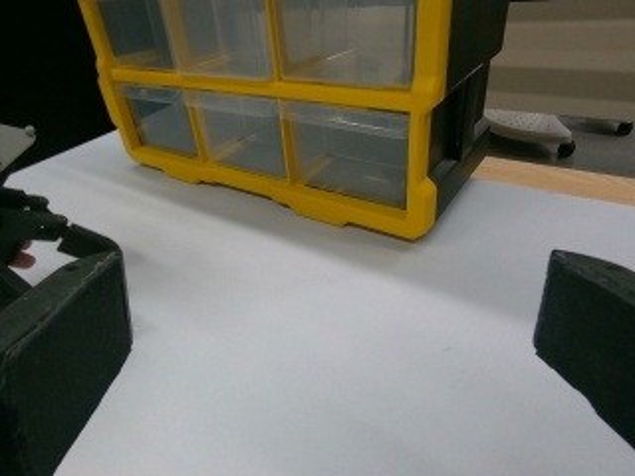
(1) Estimate the depth separation of the surface at (x=169, y=183) relative to the surface at (x=554, y=227). Tell me briefly.
Solution: 12.7 cm more distance.
(2) Distance of the surface at (x=584, y=110) from camera < 200 cm?
Solution: Yes
(3) Estimate how far from the lens the surface at (x=38, y=119) is. Tell me briefly.
Solution: 97.4 cm or so.
(4) Distance, the surface at (x=584, y=110) to the surface at (x=385, y=157)? Tell me briefly.
Solution: Approximately 110.7 cm.
(5) is the camera less than 30 cm away from the surface at (x=272, y=393)
Solution: Yes
(6) At what distance from the camera does the surface at (x=385, y=157) appear? Tell me briefly.
Solution: Estimated at 33.5 cm.
(7) I'd like the distance from the camera to the surface at (x=80, y=76). Tell me briefly.
Solution: Roughly 102.9 cm.
